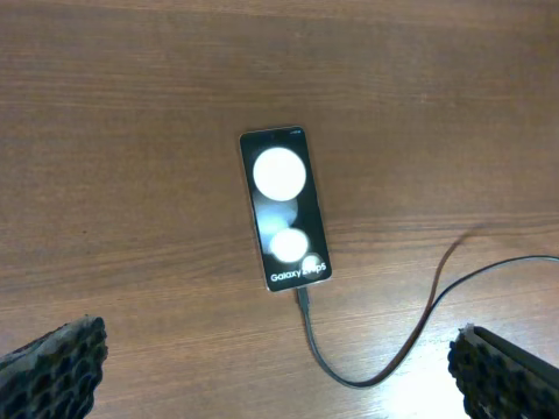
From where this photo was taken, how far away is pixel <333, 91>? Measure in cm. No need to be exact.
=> roughly 43 cm
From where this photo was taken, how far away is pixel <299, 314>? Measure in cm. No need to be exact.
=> roughly 39 cm
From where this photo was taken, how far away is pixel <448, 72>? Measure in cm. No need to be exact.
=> roughly 47 cm
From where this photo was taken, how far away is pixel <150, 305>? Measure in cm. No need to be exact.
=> roughly 36 cm
